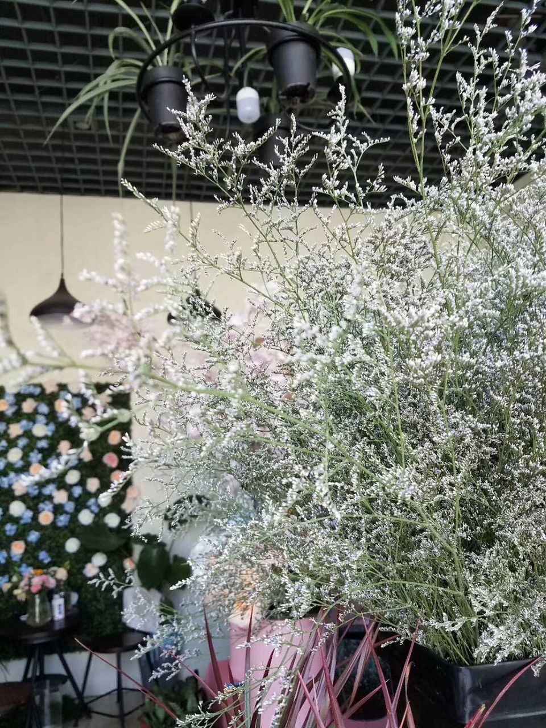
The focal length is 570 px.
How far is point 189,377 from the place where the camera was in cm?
51

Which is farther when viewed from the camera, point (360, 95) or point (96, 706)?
point (96, 706)

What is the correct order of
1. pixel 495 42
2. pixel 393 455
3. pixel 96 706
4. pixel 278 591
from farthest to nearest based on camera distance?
pixel 96 706
pixel 495 42
pixel 278 591
pixel 393 455

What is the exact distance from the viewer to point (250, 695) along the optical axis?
2.09 feet

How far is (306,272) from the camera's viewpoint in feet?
1.95

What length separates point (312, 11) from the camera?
2562 millimetres

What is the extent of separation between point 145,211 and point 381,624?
421 centimetres

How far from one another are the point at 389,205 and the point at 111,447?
401cm

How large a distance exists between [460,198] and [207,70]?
87.9 inches

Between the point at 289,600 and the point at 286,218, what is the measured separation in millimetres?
419

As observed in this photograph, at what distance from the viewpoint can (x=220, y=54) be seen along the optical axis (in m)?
2.81

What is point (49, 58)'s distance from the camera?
2.89m

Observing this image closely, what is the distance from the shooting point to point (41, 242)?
172 inches

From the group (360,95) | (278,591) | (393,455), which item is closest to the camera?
(393,455)

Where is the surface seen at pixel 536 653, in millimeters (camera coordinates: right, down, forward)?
(245, 268, 532)

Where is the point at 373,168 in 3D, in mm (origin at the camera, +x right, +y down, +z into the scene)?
(709, -1371, 4027)

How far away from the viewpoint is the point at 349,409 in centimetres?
60

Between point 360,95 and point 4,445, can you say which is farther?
point 4,445

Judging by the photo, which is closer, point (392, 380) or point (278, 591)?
point (392, 380)

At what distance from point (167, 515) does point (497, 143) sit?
1.75 ft

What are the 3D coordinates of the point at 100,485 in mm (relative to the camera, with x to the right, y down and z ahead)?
(-1281, 904, 4273)

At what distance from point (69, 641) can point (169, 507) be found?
4006mm

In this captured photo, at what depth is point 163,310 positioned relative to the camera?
36 cm
